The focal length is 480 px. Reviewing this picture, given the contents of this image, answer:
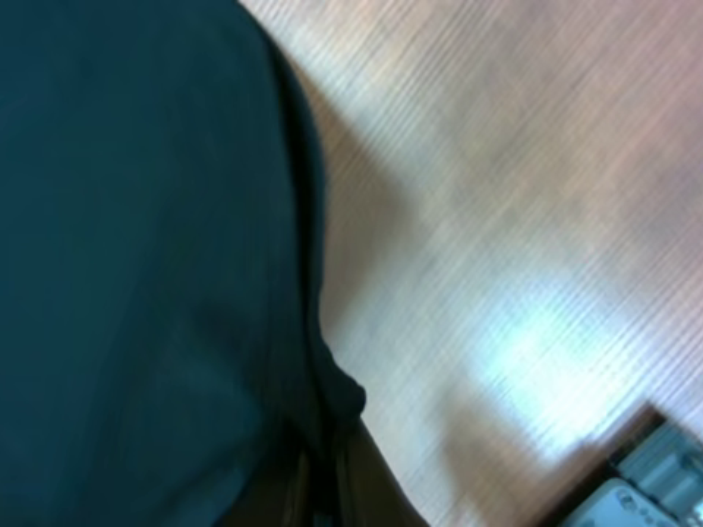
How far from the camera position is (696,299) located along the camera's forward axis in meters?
0.337

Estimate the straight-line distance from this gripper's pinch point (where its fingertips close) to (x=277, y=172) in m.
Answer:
0.261

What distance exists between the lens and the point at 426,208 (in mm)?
334

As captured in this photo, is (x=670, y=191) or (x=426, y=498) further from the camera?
(x=426, y=498)

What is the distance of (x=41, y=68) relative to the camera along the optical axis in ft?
1.042

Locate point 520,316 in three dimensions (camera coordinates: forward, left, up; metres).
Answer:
(0.346, -0.120, -0.038)

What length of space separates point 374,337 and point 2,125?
12.30 inches

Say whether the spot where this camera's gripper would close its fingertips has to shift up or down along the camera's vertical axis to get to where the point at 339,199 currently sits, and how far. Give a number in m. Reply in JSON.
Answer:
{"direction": "up", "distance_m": 0.079}

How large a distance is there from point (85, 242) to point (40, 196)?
4.7 cm

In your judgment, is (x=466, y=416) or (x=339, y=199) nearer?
(x=339, y=199)

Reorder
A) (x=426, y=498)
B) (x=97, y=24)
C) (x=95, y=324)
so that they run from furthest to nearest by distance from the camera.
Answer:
(x=426, y=498) > (x=95, y=324) > (x=97, y=24)

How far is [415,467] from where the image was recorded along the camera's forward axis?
37.5 cm

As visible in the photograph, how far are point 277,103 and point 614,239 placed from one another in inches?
9.71

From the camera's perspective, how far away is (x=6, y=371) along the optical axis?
351 millimetres

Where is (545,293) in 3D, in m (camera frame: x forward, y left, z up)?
(0.342, -0.135, -0.021)

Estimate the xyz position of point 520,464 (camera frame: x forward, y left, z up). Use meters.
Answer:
(0.369, -0.128, -0.153)

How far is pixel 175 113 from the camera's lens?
322 millimetres

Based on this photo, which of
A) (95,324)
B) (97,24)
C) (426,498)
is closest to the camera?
(97,24)

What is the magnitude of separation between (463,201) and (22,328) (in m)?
0.341

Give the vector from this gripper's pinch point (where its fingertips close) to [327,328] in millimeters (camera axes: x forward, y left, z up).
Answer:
(262, 12, -14)

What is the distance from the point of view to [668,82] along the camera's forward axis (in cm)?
31.0

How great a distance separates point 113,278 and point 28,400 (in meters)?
0.124

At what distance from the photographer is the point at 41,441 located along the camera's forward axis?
35.8 cm

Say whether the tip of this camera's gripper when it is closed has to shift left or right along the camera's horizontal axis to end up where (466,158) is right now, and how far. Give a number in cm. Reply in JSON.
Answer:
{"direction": "right", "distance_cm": 8.3}

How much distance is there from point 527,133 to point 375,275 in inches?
5.49

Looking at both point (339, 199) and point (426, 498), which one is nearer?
point (339, 199)

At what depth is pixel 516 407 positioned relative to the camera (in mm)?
360
